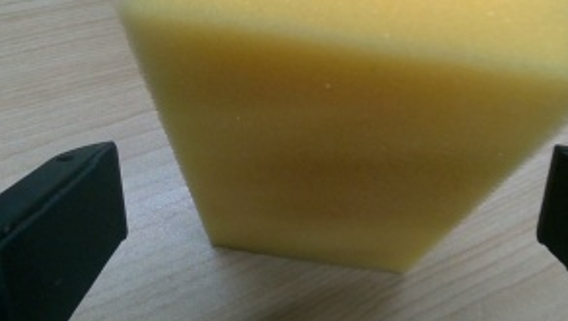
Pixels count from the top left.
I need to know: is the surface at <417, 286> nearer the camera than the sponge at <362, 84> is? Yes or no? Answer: no
